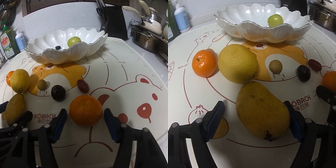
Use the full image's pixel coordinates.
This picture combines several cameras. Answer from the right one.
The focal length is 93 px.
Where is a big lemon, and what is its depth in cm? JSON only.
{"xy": [238, 63], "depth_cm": 11.0}
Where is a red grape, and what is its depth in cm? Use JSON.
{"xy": [314, 65], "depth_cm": 15.6}
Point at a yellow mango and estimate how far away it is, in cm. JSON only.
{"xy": [262, 109], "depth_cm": 8.5}
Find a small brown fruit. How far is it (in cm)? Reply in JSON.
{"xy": [275, 66], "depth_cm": 14.7}
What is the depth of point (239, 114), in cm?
9.2
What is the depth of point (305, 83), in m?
0.144
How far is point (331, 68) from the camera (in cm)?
17.1
